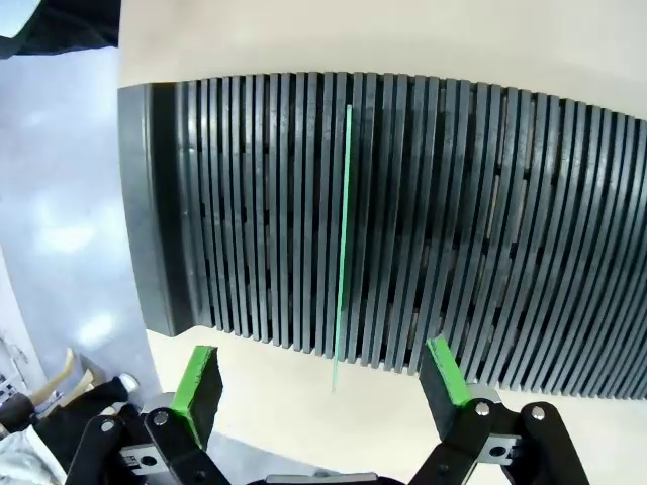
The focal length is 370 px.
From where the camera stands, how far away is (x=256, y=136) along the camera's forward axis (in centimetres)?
20.0

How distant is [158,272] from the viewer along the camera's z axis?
0.233 metres

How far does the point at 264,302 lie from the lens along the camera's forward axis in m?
0.239

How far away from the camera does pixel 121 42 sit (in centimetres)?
23.4

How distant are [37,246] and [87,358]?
0.835 m

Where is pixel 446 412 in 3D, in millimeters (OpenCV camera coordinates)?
(39, 53, 104)

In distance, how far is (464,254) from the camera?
0.611 feet

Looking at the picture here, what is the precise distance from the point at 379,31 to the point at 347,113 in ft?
0.188

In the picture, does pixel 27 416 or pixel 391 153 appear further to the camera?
pixel 27 416

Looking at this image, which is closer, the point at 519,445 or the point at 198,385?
the point at 519,445

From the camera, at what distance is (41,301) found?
208.9 cm

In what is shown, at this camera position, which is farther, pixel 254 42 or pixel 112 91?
pixel 112 91

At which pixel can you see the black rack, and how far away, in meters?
[504,222], 0.175 meters

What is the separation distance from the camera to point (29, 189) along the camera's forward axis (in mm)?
1725

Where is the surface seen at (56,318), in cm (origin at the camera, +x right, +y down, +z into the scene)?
(-189.5, 50.3, 208.1)

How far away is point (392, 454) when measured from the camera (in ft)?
0.924

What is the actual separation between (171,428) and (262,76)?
0.176m

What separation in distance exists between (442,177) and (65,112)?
6.414 feet
